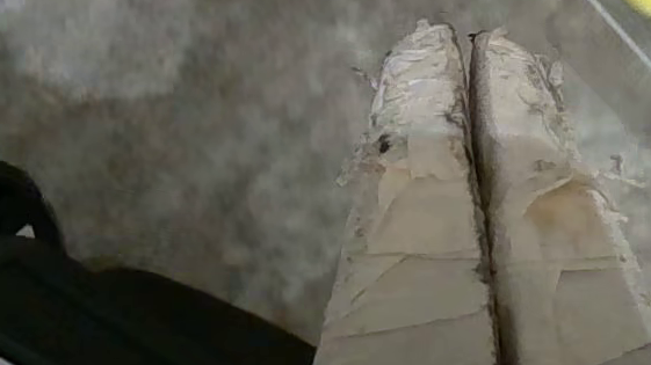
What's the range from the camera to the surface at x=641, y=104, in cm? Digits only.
49.0

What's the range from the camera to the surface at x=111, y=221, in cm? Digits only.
58.1

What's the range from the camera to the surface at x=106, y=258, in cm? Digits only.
59.0

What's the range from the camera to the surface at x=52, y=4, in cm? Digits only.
53.1

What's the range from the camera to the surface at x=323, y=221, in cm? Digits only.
55.5

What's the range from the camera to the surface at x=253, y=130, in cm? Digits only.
53.9

